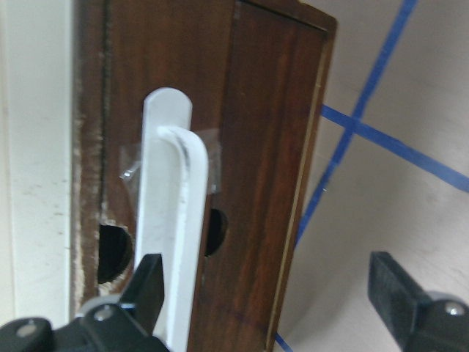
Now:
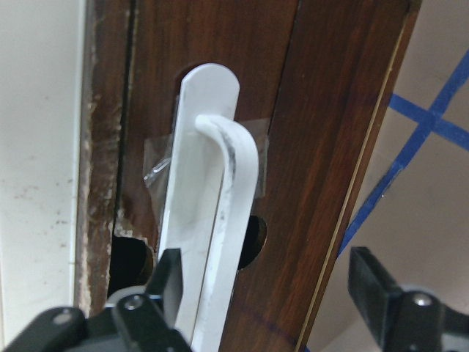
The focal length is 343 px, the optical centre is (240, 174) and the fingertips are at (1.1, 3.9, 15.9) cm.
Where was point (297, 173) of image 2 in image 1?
[248, 173]
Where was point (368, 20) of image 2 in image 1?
[292, 48]
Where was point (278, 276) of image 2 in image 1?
[243, 264]
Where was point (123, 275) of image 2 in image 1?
[109, 257]
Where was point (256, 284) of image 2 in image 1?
[222, 271]
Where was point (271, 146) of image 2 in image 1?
[223, 151]
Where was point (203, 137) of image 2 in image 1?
[164, 143]
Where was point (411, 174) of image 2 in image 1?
[344, 169]
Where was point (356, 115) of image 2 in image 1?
[294, 123]
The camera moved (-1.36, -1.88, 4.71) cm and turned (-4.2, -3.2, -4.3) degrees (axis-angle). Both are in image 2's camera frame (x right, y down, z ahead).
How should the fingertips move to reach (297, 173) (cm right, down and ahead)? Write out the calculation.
In image 1: (248, 173)
Lens distortion: small
Without the rotation = (248, 173) rotated by (4.2, 3.2, 4.3) degrees = (268, 149)
Shift in x = 268 − 297 = -29 px
Pixels from centre = 268 − 240 = 28 px
Depth = (focal length × move right − pixels from centre × move ahead) ÷ shift = (343 × (-1.36) − 28 × 4.71) ÷ (-29) = (-466.48 − 131.88) ÷ (-29) = -598.36 ÷ (-29) = 20.6 cm
Right of the camera = (x − centre x) × depth ÷ focal length = (297 − 240) × 20.6 ÷ 343 = 3.4 cm
Down from the camera = (y − centre y) × depth ÷ focal length = (173 − 174) × 20.6 ÷ 343 = -0.1 cm
Offset = (right, down, depth) − fingertips = (3.4, -0.1, 20.6) − (1.1, 3.9, 15.9) = (2.3, -4.0, 4.7) cm
Between the fingers? no
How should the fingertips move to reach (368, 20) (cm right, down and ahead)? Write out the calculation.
In image 1: (292, 48)
Lens distortion: small
Without the rotation = (292, 48) rotated by (4.2, 3.2, 4.3) degrees = (324, 22)
Shift in x = 324 − 368 = -44 px
Pixels from centre = 324 − 240 = 84 px
Depth = (focal length × move right − pixels from centre × move ahead) ÷ shift = (343 × (-1.36) − 84 × 4.71) ÷ (-44) = (-466.48 − 395.64) ÷ (-44) = -862.12 ÷ (-44) = 19.6 cm
Right of the camera = (x − centre x) × depth ÷ focal length = (368 − 240) × 19.6 ÷ 343 = 7.3 cm
Down from the camera = (y − centre y) × depth ÷ focal length = (20 − 174) × 19.6 ÷ 343 = -8.8 cm
Offset = (right, down, depth) − fingertips = (7.3, -8.8, 19.6) − (1.1, 3.9, 15.9) = (6.2, -12.7, 3.7) cm
Between the fingers? no
